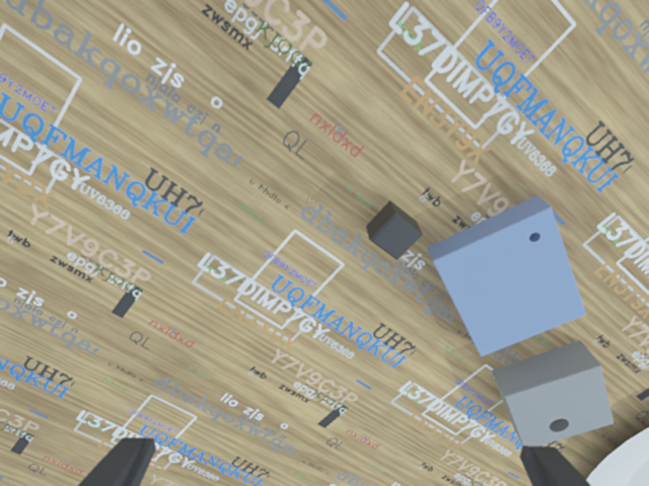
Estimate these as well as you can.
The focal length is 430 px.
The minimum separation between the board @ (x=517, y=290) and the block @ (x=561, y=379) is 3 cm.
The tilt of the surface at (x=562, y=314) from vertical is 90 degrees.
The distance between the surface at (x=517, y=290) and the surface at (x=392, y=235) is 9 cm.
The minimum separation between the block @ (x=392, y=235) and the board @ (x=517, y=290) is 2 cm.
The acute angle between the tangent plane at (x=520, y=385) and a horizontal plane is 89 degrees.
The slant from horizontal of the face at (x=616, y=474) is 10 degrees.
